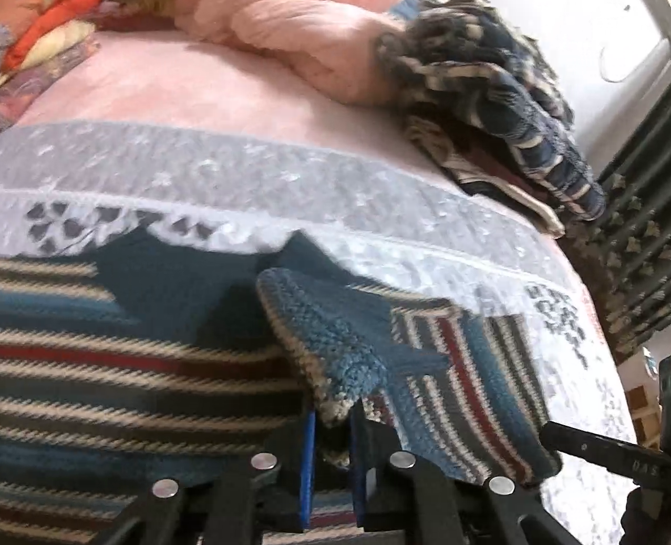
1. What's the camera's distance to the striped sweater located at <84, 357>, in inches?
about 5.9 inches
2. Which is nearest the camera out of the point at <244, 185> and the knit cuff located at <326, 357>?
the knit cuff located at <326, 357>
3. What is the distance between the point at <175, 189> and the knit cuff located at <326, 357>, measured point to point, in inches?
about 9.4 inches
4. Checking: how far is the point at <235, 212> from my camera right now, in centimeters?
about 28.5 centimeters
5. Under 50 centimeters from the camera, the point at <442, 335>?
yes
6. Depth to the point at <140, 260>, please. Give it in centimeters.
about 20.4 centimeters
